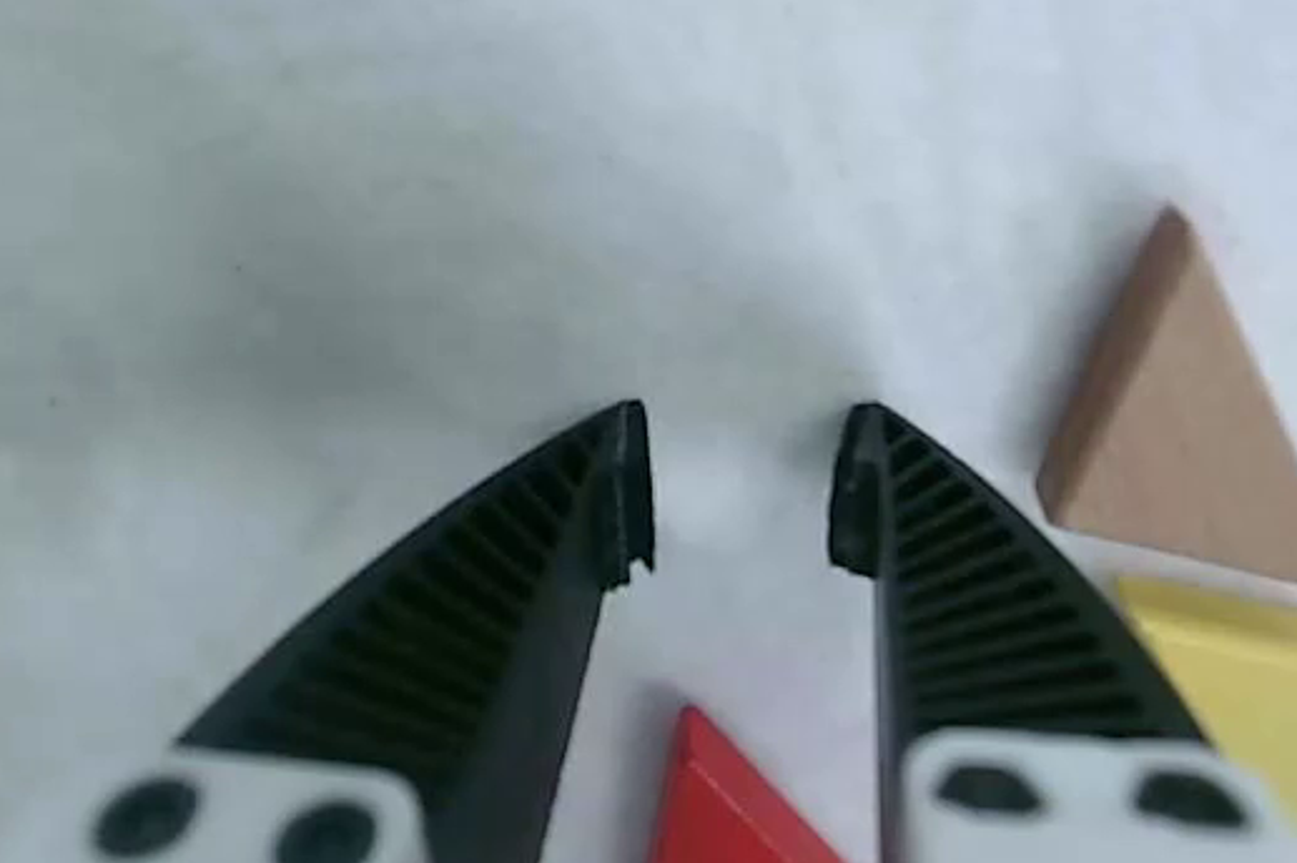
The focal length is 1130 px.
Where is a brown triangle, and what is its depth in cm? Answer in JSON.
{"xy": [1170, 457], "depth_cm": 11.0}
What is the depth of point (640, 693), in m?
0.139
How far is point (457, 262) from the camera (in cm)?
11.5
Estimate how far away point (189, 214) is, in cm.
11.5
